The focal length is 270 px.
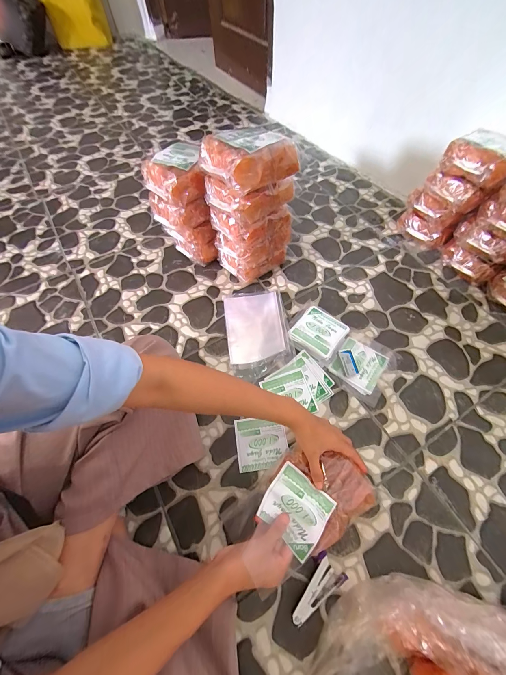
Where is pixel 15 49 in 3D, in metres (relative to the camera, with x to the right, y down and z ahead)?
(-0.981, -1.188, 1.103)

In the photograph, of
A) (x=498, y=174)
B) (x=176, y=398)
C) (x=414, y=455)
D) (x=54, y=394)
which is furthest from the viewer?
(x=498, y=174)

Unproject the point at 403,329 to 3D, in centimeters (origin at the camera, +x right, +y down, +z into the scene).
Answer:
(33.6, -1.7, 59.8)

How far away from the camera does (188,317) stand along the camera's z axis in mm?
635

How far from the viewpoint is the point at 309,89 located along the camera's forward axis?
102.3 cm

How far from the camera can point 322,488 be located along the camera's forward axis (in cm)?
40.8

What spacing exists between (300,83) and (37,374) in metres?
1.289

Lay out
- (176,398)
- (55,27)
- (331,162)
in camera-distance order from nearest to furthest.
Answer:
(176,398) < (331,162) < (55,27)

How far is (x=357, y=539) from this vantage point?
415 mm

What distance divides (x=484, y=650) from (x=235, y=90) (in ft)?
5.554

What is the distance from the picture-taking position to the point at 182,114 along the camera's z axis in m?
1.086

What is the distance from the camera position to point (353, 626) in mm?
337

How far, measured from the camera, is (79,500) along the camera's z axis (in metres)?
0.354

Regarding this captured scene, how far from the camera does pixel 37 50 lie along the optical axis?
1069mm

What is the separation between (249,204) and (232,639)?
0.643 metres

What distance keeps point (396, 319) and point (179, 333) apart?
1.629 ft

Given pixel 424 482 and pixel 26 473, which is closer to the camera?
pixel 26 473

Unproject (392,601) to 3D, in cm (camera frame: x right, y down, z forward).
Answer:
(16.8, 31.7, 32.1)

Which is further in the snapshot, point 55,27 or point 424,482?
point 55,27

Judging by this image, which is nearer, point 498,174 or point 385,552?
point 385,552

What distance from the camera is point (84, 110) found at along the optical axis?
1.023 m

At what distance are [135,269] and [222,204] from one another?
0.325m

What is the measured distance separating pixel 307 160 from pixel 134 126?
675 mm
